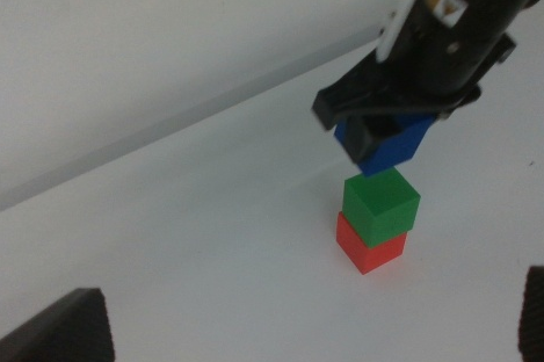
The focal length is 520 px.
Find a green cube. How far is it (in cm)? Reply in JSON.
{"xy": [381, 197], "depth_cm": 45.9}
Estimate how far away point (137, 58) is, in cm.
64.5
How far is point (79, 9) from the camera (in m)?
0.568
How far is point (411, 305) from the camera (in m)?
0.500
